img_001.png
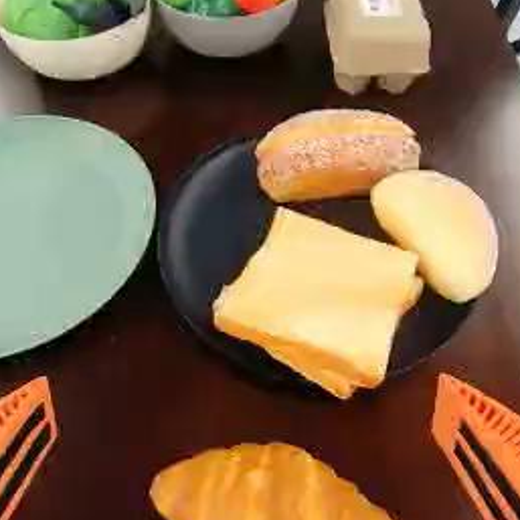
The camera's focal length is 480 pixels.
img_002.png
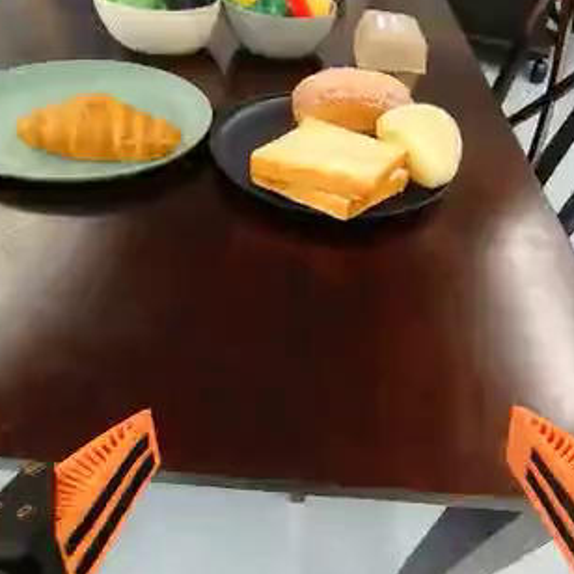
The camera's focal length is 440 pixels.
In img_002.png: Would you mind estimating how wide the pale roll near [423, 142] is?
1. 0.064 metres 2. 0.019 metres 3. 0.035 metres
1
